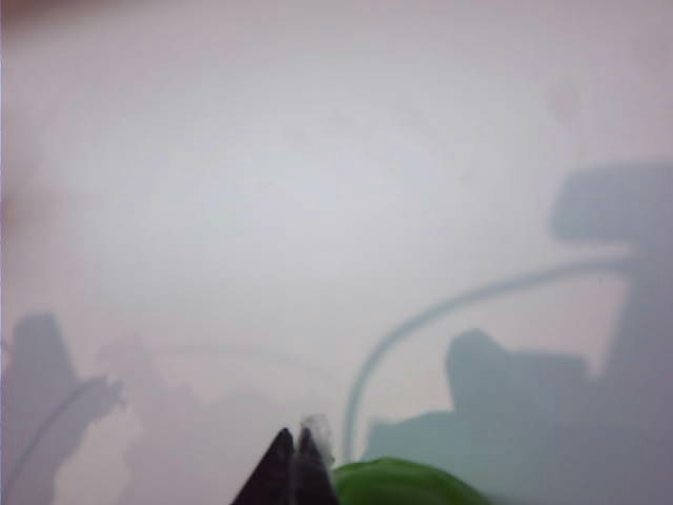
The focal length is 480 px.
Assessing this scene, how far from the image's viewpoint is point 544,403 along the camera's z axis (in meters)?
0.163

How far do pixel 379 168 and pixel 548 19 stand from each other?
0.088 metres

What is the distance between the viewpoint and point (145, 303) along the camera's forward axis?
0.246 meters

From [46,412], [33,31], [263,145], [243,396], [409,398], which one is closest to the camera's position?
[409,398]

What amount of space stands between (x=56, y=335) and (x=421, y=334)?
0.208m

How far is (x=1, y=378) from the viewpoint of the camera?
0.280m

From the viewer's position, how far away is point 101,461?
0.776 ft

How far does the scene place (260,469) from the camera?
0.087m

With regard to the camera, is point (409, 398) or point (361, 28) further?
point (361, 28)

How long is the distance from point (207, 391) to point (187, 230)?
8.1 cm

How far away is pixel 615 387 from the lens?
0.155 meters

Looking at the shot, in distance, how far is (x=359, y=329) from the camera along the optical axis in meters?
0.195

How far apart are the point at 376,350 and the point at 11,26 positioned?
380mm

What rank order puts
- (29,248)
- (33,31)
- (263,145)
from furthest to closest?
(33,31) > (29,248) > (263,145)

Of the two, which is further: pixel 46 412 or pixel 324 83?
pixel 46 412

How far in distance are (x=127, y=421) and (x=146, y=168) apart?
0.133 metres

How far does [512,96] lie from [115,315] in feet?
0.719

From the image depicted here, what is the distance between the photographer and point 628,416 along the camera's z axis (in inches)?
5.98

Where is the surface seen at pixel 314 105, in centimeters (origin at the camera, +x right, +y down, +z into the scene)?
(-1.3, -6.9, 22.8)

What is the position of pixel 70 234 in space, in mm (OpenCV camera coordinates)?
(-159, -10, 281)

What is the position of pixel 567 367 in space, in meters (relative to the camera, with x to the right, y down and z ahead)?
(0.076, 0.039, 0.162)

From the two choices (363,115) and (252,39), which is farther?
(252,39)

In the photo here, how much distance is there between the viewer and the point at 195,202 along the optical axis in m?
0.247
